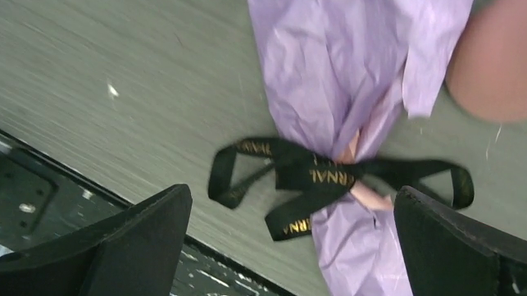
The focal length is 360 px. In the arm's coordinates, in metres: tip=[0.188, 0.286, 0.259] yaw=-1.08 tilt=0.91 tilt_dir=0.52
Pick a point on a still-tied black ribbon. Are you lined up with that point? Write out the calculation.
Still-tied black ribbon: at (309, 173)
Going straight down, the gripper lands at: (299, 177)
Offset right in the image: about 0.009 m
Offset up in the image: about 0.003 m
Image right, in the arm's axes = (cos(yaw), sin(yaw)) = (cos(-1.08), sin(-1.08)) = (0.471, -0.882)
Image up, in the arm's axes = (-sin(yaw), cos(yaw)) = (0.882, 0.471)
Move = offset right * image right + offset up * image up = 0.009 * (0.471, -0.882) + 0.003 * (0.882, 0.471) = (0.007, -0.007) m
Target = tip + move = (0.188, 0.286) + (0.007, -0.007) = (0.195, 0.279) m
Distance to move = sqrt(0.007^2 + (-0.007)^2) = 0.010 m
Lined up (within 0.02 m)? 0.010 < 0.02, so yes
